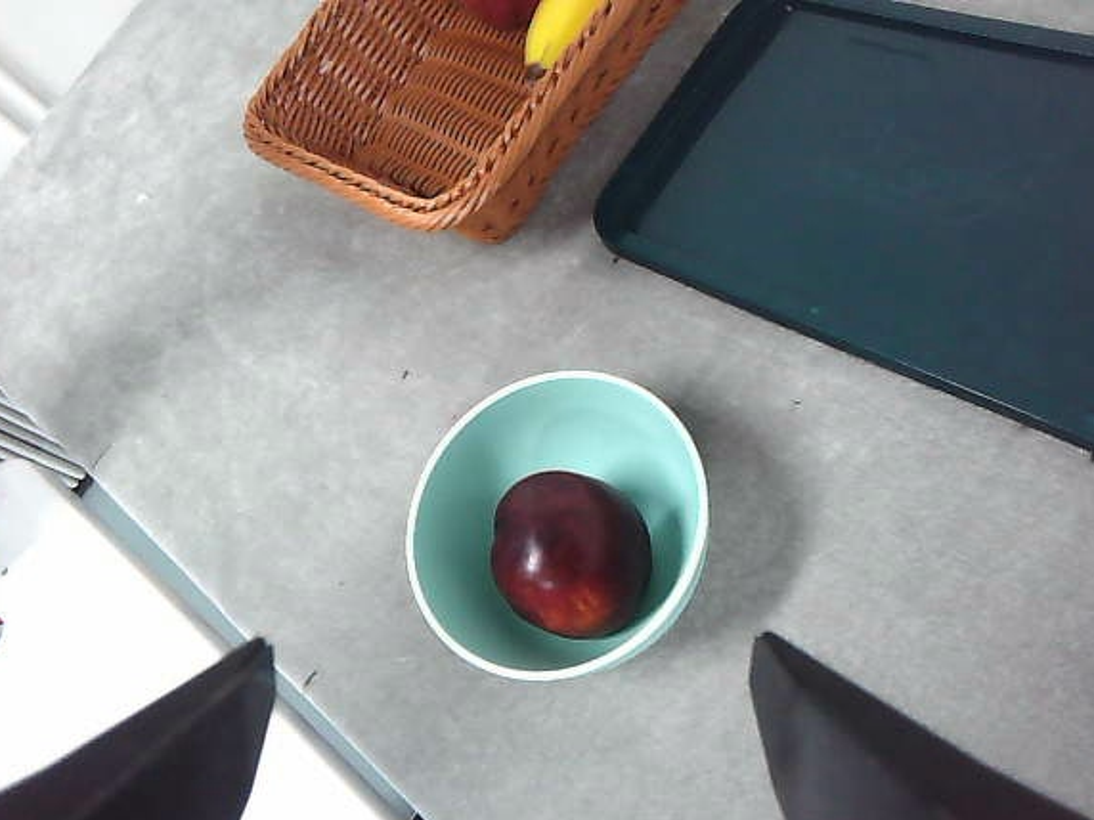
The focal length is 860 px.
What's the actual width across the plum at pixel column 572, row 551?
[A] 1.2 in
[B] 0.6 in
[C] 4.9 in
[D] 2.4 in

D

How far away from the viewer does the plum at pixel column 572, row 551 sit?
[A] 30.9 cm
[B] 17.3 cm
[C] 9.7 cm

A

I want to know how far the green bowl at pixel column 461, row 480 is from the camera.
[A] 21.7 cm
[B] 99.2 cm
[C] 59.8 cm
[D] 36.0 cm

D

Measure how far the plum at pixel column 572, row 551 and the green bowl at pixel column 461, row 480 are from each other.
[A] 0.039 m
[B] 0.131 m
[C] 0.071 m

C

